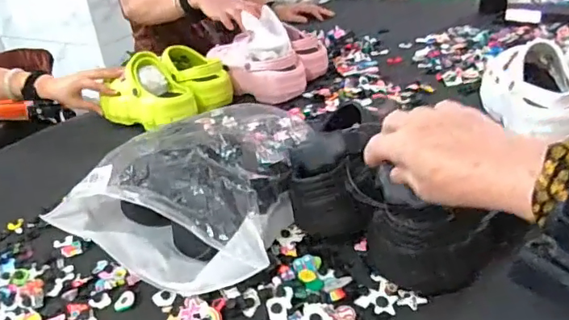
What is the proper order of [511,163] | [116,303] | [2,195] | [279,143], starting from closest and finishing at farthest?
[511,163]
[116,303]
[279,143]
[2,195]

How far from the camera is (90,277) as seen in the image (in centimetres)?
60.1

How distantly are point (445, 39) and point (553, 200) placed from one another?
101.5 centimetres

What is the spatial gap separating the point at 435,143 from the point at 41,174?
0.69 meters

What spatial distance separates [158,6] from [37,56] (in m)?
0.84

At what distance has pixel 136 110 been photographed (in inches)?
37.42

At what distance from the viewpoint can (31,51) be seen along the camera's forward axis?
1728 mm

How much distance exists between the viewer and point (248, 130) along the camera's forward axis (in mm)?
704

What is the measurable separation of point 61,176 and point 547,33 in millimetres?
1073

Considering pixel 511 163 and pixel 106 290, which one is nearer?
pixel 511 163

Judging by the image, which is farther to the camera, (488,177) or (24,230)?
(24,230)

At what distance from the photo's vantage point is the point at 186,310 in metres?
0.54

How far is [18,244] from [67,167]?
22.0 centimetres

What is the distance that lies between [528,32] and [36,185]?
3.548 ft

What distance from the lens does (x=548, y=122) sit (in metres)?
0.74

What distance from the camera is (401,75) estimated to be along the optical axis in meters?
1.11

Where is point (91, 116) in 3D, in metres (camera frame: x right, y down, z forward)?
(-0.389, -0.088, 0.967)

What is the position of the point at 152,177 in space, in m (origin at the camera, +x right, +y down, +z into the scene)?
(-0.164, 0.022, 0.600)

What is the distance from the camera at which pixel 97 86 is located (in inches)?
38.40

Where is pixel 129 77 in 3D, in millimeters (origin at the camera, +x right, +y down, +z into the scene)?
(-302, -160, 941)

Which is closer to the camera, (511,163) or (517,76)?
(511,163)

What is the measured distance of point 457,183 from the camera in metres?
0.38

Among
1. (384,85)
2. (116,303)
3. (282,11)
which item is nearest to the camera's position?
(116,303)
